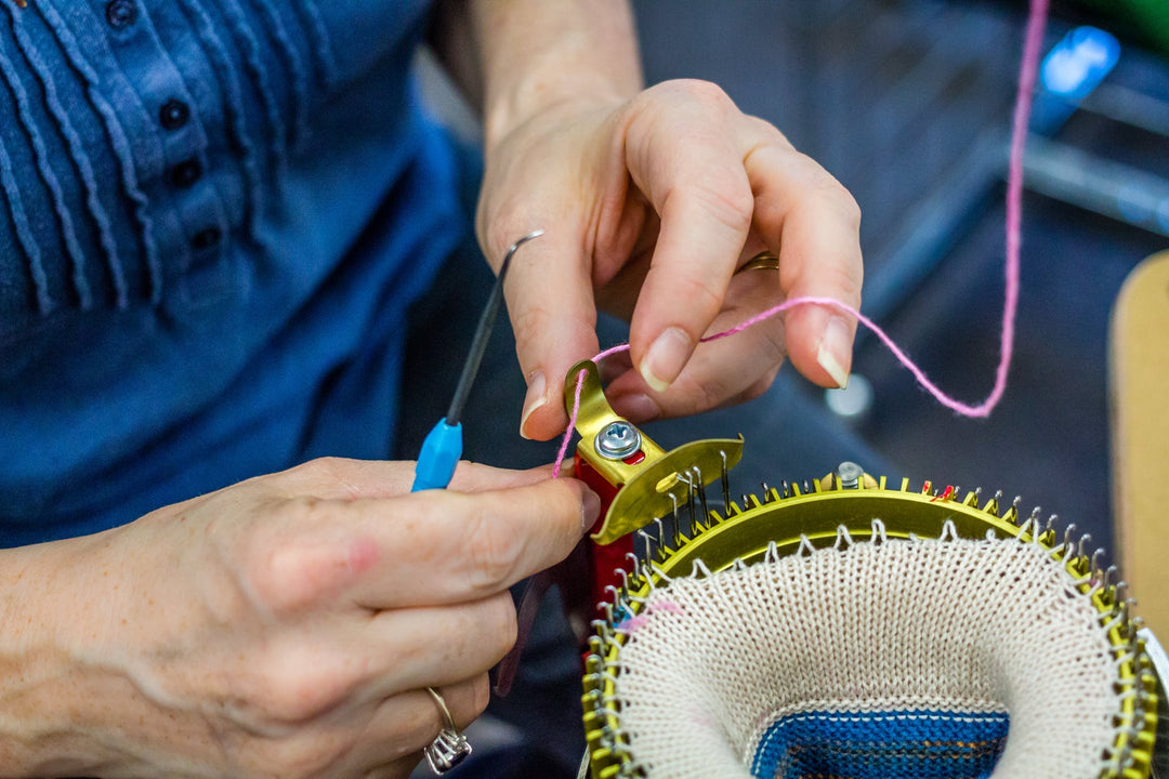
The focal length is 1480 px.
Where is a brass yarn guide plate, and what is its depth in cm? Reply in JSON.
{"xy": [646, 472], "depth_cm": 30.8}
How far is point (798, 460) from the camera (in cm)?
43.4
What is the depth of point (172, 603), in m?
0.307
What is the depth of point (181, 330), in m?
0.396
